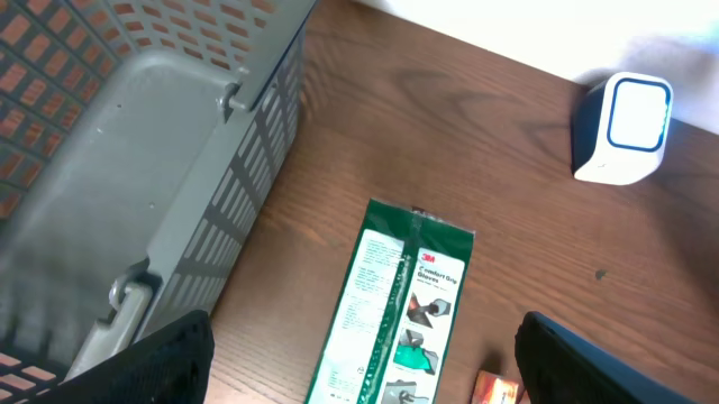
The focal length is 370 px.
the green packet at 380,364 lateral offset from jaws - 20 millimeters right
hand-cam up/down offset from the gripper's centerline to the green packet at 380,364 - 265 millimeters down
